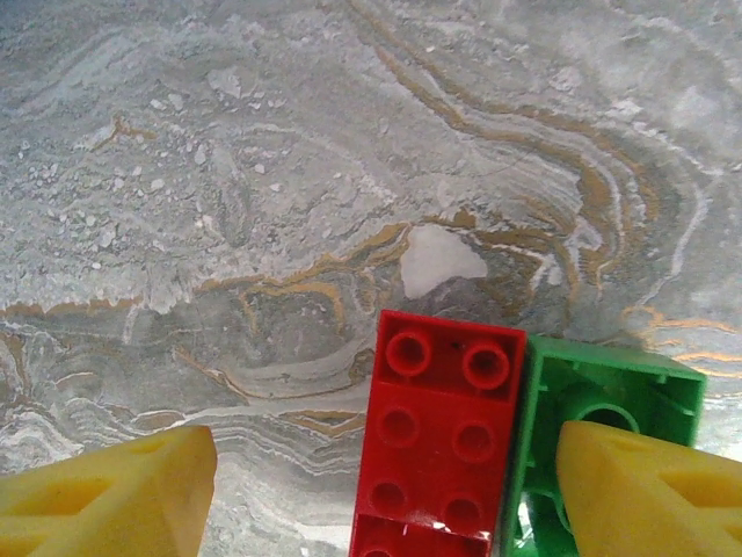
1. Suppose the green brick @ 645,393 and a cup placed at the exact middle of the image trade positions. Which way does the cup travel, right or left? Answer in JSON.
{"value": "right"}
2. If x increases rightward in the image, is the image x of the red lego @ 446,376 minus the image x of the green brick @ 645,393 positive or negative? Answer in JSON.
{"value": "negative"}
